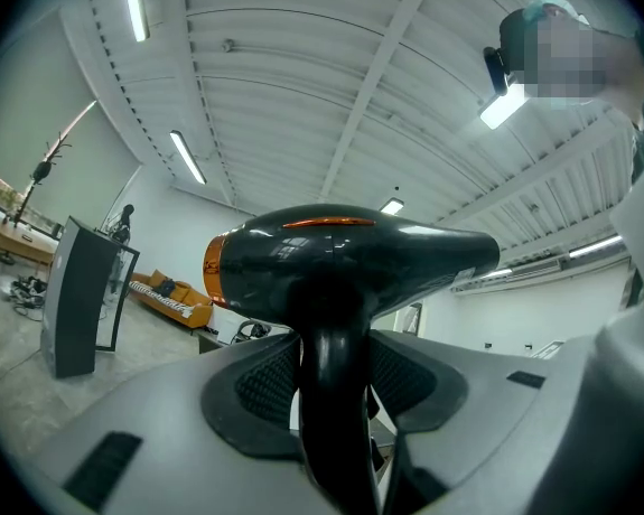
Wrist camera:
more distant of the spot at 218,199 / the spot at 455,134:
spot at 218,199
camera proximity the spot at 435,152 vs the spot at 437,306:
spot at 435,152
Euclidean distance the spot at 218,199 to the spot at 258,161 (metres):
1.84
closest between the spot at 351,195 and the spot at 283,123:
spot at 283,123
